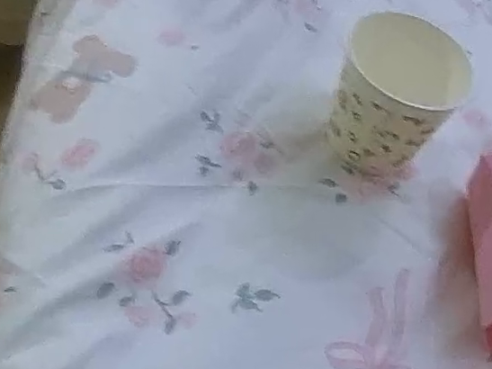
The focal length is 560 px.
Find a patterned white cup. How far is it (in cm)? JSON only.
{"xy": [405, 78], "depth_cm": 25.9}
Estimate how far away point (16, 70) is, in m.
0.926
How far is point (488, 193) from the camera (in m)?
0.276
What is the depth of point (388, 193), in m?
0.305
